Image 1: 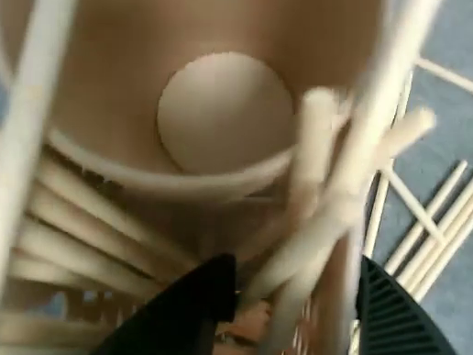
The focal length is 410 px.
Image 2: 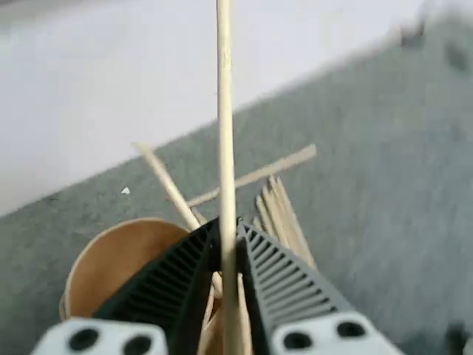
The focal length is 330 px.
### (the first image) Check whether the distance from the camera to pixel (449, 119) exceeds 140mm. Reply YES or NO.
YES

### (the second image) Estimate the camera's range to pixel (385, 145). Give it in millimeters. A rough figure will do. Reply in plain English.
That's 427mm.

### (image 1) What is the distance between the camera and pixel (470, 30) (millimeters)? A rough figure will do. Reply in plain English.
It's about 267mm away.

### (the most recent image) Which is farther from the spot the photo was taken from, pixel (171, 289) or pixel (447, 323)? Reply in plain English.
Pixel (447, 323) sits farther back.

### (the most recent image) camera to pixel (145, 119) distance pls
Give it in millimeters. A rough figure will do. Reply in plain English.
About 435mm.

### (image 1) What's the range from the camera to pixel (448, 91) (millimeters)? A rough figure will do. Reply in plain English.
It's about 255mm away.

